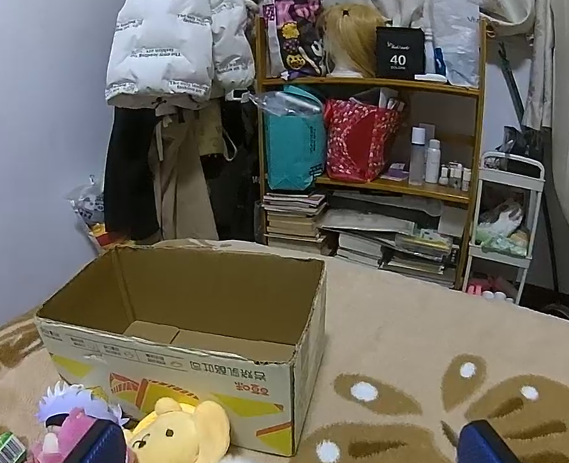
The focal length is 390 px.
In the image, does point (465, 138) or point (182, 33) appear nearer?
point (182, 33)

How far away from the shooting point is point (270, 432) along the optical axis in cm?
27.8

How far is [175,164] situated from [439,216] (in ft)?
2.896

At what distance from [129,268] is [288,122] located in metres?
0.849

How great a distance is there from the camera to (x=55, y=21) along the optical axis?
1100 millimetres

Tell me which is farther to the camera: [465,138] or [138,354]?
[465,138]

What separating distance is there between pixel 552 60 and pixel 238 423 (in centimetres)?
128.8

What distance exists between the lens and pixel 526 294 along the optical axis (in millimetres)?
1273

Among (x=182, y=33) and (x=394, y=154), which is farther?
(x=394, y=154)

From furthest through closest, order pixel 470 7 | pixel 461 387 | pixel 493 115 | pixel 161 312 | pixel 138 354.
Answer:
pixel 493 115 → pixel 470 7 → pixel 161 312 → pixel 461 387 → pixel 138 354

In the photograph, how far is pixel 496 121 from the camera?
1.192 metres

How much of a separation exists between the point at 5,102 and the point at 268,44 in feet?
2.879

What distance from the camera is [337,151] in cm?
121.2

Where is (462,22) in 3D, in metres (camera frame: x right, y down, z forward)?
(0.492, -0.630, 0.939)

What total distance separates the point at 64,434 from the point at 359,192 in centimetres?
113.0

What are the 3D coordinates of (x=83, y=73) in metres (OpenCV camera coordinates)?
(-0.730, -0.618, 1.244)

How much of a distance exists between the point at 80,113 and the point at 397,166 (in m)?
1.129

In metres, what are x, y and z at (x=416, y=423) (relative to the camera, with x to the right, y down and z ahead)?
(0.122, 0.172, 0.315)

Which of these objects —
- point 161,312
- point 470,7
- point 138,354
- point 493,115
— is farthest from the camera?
point 493,115

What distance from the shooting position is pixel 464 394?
1.130ft

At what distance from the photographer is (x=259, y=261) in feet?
1.261

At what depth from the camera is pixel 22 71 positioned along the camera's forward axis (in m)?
1.045

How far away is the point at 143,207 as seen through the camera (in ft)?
4.166
